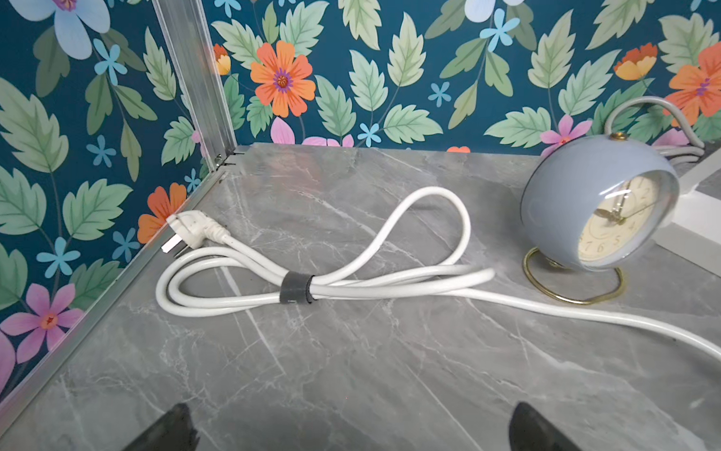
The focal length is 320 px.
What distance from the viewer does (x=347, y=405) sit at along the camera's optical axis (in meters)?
0.186

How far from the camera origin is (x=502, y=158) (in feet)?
1.388

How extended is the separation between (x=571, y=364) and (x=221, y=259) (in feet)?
0.889

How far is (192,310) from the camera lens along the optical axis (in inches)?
9.33

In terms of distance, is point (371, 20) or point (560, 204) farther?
point (371, 20)

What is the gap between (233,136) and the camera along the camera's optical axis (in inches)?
18.91

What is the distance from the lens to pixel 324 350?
0.214 m

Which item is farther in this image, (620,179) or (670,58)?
(670,58)

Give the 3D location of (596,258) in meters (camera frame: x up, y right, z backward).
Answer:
(-0.021, 0.160, -0.216)

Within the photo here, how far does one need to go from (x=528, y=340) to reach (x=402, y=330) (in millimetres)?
85

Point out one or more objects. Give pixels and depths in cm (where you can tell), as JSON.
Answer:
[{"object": "bundled white power cord", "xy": [353, 290]}, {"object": "pale-blue alarm clock", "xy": [601, 213], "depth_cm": 20.6}]

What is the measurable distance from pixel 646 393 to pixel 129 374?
324 millimetres

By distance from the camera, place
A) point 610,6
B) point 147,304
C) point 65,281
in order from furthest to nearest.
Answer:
point 610,6, point 65,281, point 147,304

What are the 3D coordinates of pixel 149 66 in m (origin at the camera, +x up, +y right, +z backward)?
(0.168, -0.239, -0.364)

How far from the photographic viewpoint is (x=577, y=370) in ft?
0.656

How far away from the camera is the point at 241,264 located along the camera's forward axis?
269 millimetres

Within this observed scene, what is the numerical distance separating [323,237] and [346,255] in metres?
0.033

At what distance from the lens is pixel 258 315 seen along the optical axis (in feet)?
0.777
